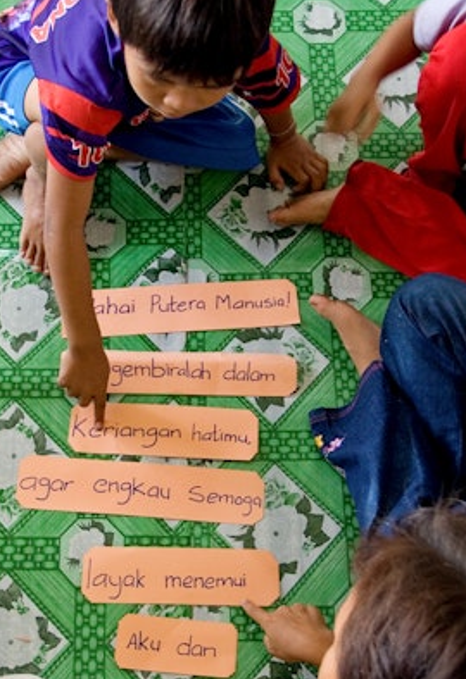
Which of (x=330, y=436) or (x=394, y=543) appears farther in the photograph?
(x=330, y=436)

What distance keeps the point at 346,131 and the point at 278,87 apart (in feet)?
0.45

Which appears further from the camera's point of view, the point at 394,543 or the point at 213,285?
the point at 213,285

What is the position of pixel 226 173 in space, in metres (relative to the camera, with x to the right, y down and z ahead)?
(-0.01, -0.21, 1.39)

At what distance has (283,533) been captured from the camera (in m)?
1.20

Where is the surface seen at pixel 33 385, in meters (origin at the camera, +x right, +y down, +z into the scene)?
(-0.23, 0.05, 1.26)

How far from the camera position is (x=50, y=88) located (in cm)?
110

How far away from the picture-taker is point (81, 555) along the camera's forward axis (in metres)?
1.17

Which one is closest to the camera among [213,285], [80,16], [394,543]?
[394,543]

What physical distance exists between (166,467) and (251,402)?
0.13 meters

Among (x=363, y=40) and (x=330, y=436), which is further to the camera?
(x=363, y=40)

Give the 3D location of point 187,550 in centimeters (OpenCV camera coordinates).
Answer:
(-5, 23, 118)

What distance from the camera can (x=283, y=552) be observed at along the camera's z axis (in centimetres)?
119

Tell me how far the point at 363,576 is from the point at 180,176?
2.44 ft

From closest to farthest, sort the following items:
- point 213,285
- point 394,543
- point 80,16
point 394,543 < point 80,16 < point 213,285

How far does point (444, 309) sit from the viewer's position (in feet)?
3.96

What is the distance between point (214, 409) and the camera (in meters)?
1.26

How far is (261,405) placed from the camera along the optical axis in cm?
127

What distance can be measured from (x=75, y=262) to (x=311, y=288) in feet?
1.07

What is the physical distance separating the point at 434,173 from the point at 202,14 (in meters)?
0.49

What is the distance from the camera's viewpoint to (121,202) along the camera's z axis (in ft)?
4.49

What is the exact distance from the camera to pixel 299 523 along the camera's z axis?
1208mm

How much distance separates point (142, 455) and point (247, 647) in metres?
0.25
